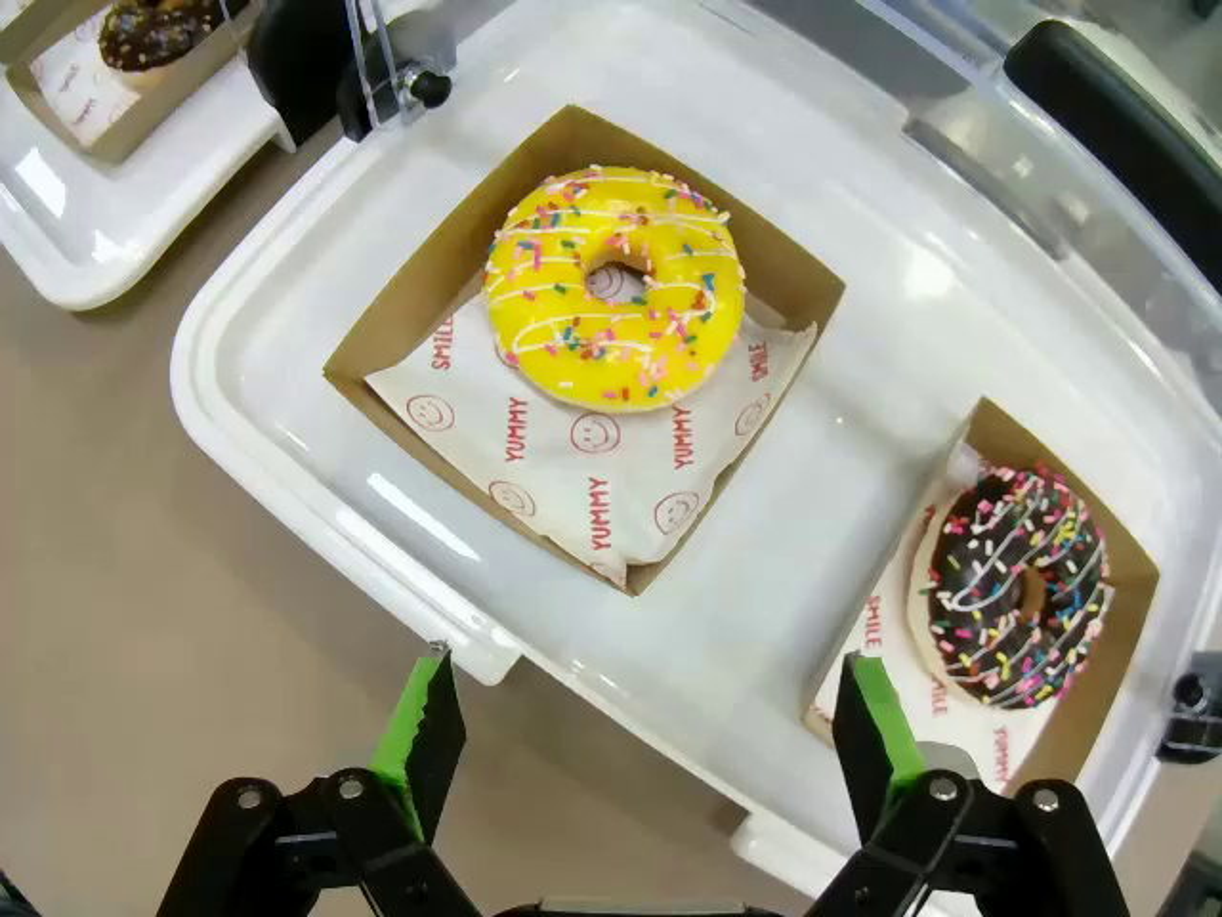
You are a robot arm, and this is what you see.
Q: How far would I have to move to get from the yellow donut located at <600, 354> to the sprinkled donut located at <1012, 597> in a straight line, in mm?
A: roughly 171 millimetres
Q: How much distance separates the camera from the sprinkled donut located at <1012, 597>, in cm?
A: Looks like 22.0 centimetres.
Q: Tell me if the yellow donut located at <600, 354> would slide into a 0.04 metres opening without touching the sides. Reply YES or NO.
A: NO
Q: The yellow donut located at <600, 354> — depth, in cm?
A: The yellow donut located at <600, 354> sits about 22.3 centimetres away.
